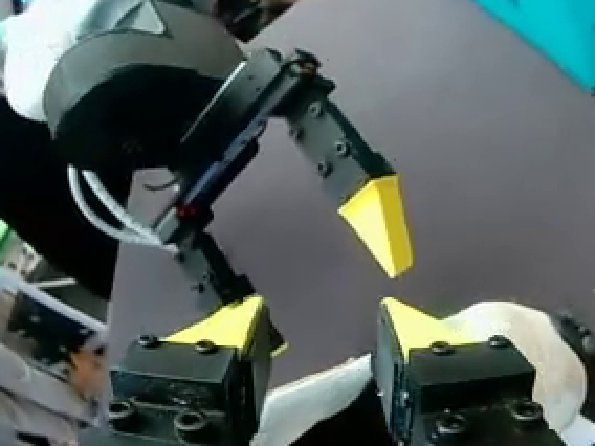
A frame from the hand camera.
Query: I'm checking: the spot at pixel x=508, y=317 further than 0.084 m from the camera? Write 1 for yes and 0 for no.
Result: 1
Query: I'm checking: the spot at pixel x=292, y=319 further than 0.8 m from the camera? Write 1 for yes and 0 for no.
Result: 0
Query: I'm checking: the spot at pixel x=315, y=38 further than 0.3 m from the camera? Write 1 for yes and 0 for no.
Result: 1
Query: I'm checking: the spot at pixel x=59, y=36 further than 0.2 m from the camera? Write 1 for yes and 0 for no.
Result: 1
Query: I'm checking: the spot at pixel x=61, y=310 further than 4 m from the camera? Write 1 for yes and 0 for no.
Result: 0
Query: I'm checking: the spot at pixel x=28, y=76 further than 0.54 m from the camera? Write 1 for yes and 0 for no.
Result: 0
